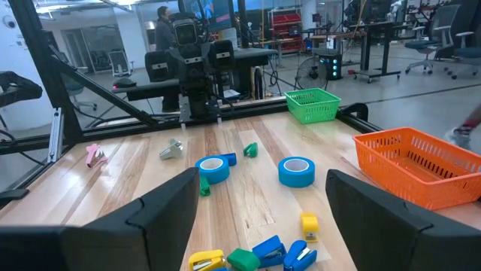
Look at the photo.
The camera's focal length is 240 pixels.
<question>what sideways move puts the gripper in line with the blue tape roll at (296, 166)? Use millimeters.</question>
<answer>87 mm right.</answer>
<question>By how much should the gripper move forward to bring its tips level with the blue tape roll at (296, 166)? Use millimeters.</question>
<answer>289 mm.</answer>
